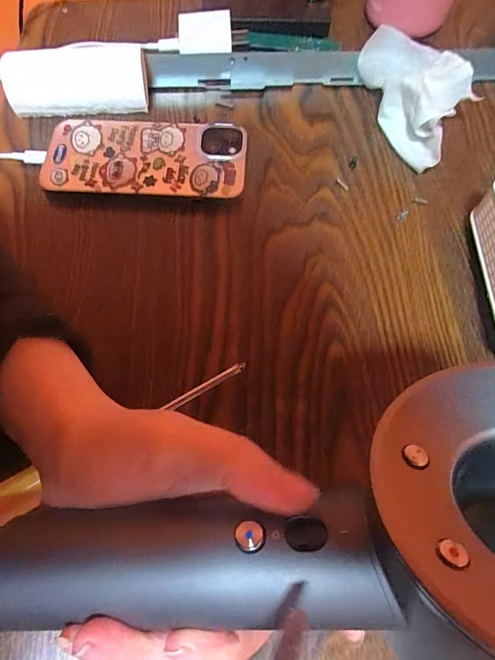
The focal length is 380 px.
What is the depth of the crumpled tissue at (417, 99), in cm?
27.6
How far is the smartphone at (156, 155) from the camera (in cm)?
27.4
